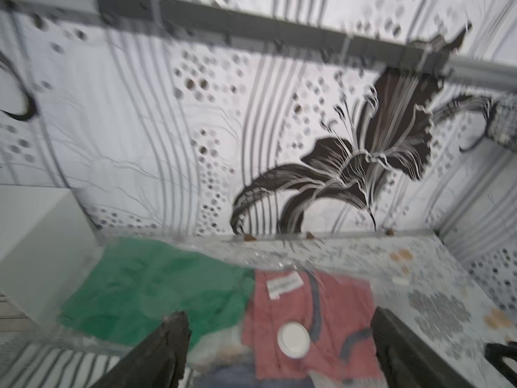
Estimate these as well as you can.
Query: The distance from the gripper fingertips to the red garment near x=342, y=294 is what (millimetres)? A rough figure will do. Format: JSON
Result: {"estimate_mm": 407}
Query: you're the gripper. is the navy garment near x=235, y=376 less than 810 mm from your fingertips? Format: JSON
Result: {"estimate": true}
Query: Depth to the green garment near x=149, y=279, please. Answer in millimetres. A rough figure will do. Format: JSON
Result: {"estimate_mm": 422}
Query: Need the left-right offset of the green garment near x=149, y=279 wrt the fingertips. Answer in millimetres. A rough figure will do. Format: JSON Use signs: + is right.
Result: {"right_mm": -247}
